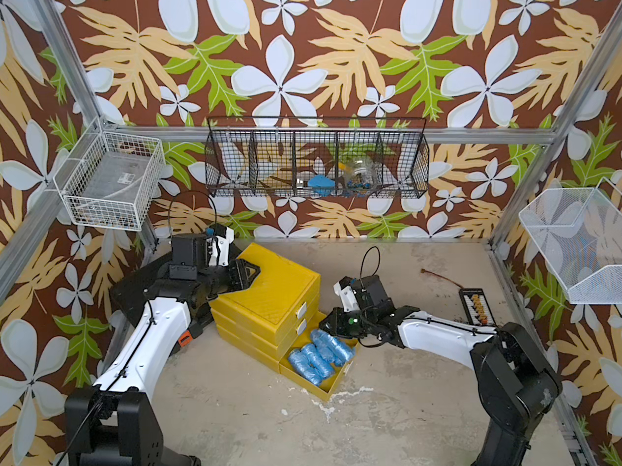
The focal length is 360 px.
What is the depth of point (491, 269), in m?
1.183
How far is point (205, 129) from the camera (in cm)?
93.5
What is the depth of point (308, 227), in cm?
123.9
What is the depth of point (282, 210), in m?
1.182
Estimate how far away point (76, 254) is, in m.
0.871
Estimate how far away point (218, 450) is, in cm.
81.9
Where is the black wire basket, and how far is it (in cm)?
(273, 156), 98.2 cm
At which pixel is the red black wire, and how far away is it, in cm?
(423, 270), 115.4 cm
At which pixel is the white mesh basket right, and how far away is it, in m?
(571, 226), 0.913 m
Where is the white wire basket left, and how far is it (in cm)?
(107, 177), 87.1 cm
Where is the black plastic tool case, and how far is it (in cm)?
(200, 299), 64.1 cm
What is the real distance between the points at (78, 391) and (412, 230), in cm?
107.9
